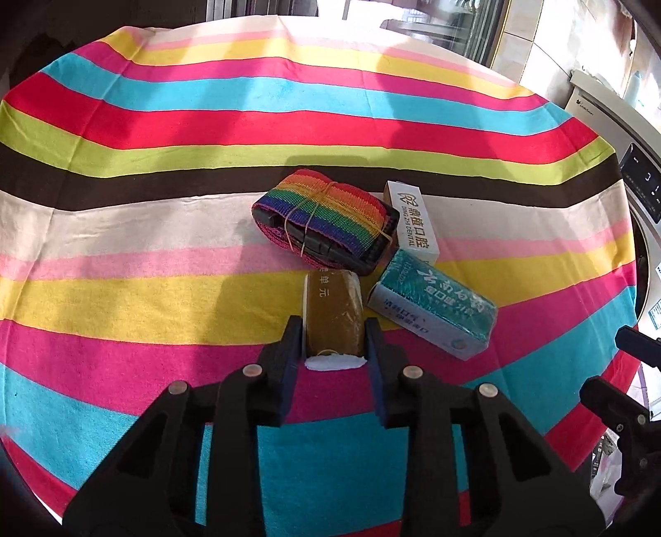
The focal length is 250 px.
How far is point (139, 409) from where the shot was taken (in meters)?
0.081

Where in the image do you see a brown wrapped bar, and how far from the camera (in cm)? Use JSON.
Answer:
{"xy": [334, 318], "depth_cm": 10.6}

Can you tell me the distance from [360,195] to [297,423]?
12.8cm

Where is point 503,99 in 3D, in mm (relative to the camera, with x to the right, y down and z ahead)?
(334, -314, 344)

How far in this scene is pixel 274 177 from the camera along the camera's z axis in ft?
0.684

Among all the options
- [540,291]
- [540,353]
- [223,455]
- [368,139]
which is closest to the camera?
[223,455]

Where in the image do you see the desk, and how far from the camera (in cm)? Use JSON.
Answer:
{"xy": [123, 231], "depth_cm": 14.7}

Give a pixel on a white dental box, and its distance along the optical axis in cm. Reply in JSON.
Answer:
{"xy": [410, 220], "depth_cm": 16.9}

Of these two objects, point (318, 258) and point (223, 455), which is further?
point (318, 258)

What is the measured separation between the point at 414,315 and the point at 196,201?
17.4 centimetres

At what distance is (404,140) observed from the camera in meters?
0.282

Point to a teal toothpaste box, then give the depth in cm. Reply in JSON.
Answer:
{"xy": [434, 308], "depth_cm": 11.3}

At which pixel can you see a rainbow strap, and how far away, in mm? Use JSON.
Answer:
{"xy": [326, 208], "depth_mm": 138}

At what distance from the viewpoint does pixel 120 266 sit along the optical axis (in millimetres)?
128

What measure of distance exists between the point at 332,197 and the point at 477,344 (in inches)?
4.46

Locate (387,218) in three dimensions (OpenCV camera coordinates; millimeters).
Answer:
(32, -24, 149)

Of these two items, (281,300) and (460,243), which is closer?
(281,300)

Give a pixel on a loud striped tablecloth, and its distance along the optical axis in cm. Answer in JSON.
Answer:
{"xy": [413, 103], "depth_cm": 31.3}

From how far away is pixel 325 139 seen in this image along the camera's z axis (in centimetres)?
25.9

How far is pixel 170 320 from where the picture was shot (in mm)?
115

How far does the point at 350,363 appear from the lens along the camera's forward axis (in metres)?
0.103

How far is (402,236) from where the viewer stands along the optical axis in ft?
0.517

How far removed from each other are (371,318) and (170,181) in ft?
0.667
